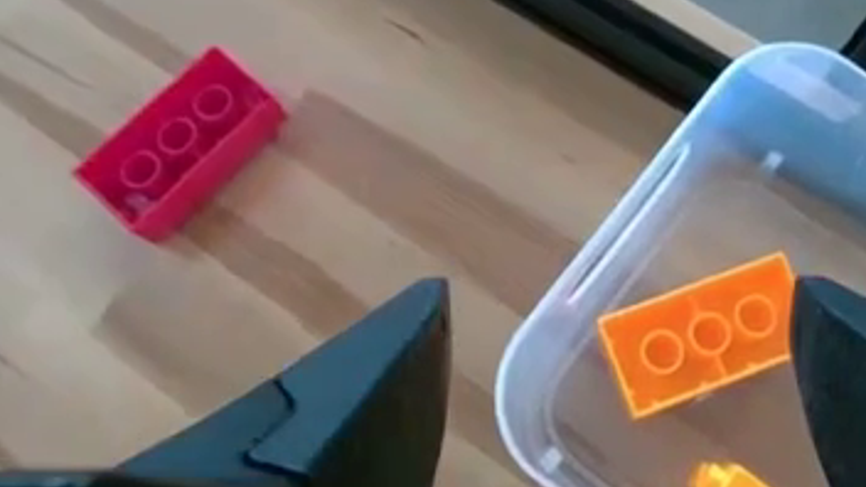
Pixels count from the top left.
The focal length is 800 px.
### 21 mm wide hole, the red block at 202,126 pass or not
Return JSON.
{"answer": false}

### Give me a length estimate for the red block at 202,126. (in mm) Return JSON.
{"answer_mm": 65}

### What's the range from the camera to the orange block at 695,340 in mm? Return JSON.
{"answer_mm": 251}

